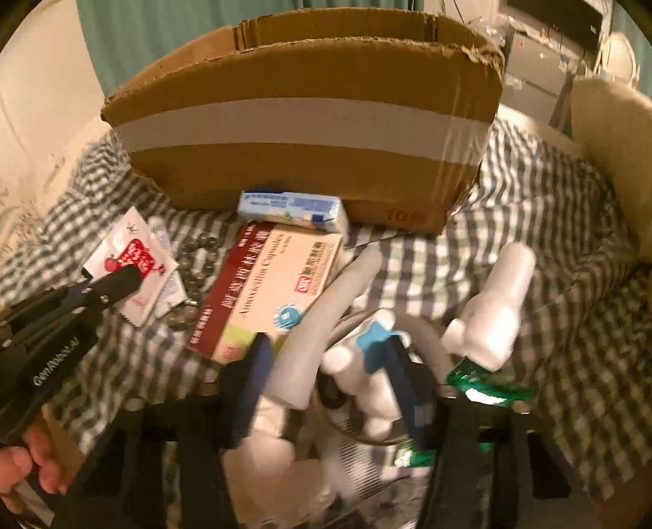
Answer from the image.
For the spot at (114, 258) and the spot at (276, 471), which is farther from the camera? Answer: The spot at (114, 258) sits farther back.
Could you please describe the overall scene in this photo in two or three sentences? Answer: A black gripper reaches over a cloth-covered surface scattered with small items, including packets, a beaded loop, a grey tube and a white bottle. A hand is visible at the lower left. A large brown box stands behind the items, with a blue-green curtain and some furniture in the background.
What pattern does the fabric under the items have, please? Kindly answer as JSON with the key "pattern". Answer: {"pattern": "checked"}
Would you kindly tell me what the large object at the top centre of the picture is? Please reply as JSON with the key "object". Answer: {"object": "cardboard box"}
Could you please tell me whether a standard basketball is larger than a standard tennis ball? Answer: Yes, a standard basketball is much larger than a standard tennis ball.
